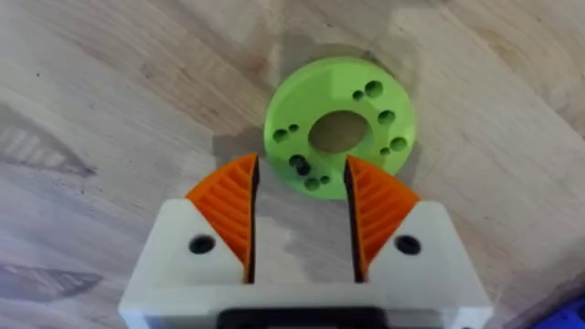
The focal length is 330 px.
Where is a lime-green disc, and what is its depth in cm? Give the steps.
Location: (340, 83)
Opposite edges: (268, 160), (405, 91)
Size in pixels = √((405 − 268)² + (160 − 91)²) = 153 px
Real size ≈ 8.7 cm
Depth = focal length × real size ÷ size in pixels = 330 × 8.7 ÷ 153 = 18.8 cm
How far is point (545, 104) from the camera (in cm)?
21.0
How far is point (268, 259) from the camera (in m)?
0.268
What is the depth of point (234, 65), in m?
0.192
